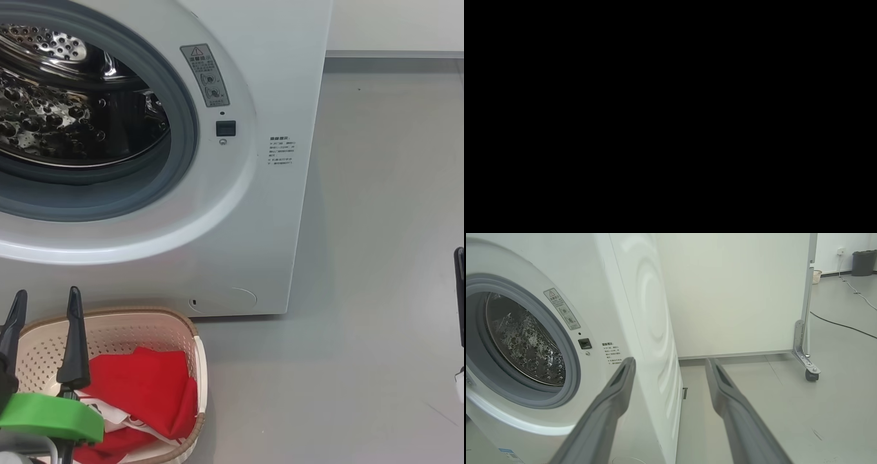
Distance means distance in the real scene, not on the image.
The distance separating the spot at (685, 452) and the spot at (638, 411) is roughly 33.0 centimeters.
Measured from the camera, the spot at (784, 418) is 64.5 centimeters away.
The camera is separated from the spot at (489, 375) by 42.0 centimeters.
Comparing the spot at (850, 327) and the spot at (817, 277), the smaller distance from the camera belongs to the spot at (850, 327).
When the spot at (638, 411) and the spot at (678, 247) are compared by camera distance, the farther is the spot at (678, 247).
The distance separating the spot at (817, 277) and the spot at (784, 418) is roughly 257.3 centimeters.
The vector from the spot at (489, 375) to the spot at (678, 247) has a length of 78.0 centimeters.
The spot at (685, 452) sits 58.5 centimeters from the camera.
